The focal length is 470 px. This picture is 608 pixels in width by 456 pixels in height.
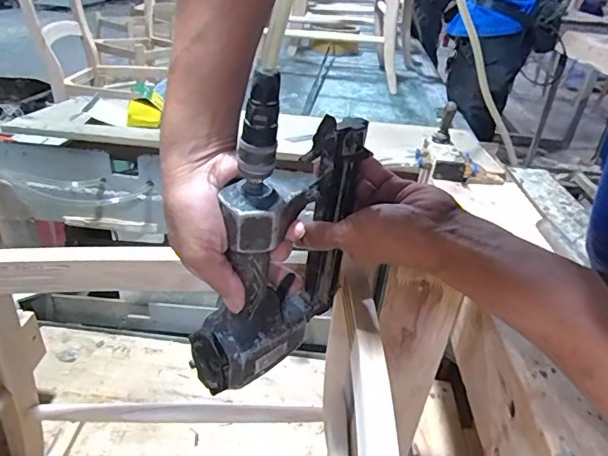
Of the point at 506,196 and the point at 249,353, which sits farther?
the point at 506,196

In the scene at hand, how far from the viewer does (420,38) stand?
257.4cm

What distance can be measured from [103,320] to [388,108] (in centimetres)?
98.1

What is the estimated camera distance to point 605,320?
270mm

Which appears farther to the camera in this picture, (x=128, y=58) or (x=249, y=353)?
(x=128, y=58)

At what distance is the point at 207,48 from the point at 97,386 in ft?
2.33

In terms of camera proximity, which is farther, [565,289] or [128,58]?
[128,58]

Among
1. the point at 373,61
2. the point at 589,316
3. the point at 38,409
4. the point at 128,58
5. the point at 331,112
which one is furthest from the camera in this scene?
the point at 128,58

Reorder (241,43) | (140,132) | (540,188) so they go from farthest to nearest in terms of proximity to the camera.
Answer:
(140,132), (540,188), (241,43)

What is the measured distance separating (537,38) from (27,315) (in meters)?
1.43

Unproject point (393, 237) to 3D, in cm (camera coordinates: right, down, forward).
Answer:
(6.8, 0.7, 36.3)

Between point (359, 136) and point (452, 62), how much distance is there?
1.16 metres

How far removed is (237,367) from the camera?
0.41 meters

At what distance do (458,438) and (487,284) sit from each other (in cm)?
54.0

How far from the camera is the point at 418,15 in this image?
2553mm

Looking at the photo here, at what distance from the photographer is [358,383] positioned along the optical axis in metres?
0.39

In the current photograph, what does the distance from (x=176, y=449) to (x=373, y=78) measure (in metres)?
1.37

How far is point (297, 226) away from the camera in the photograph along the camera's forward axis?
372 millimetres

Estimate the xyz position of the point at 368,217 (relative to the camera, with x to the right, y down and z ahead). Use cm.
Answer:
(5.1, -0.9, 38.3)

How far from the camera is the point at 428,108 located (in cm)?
144.5

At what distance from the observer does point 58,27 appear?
1868 mm

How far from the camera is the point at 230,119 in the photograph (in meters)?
0.36

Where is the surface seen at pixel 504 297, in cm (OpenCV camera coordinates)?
(12.9, 4.5, 31.3)
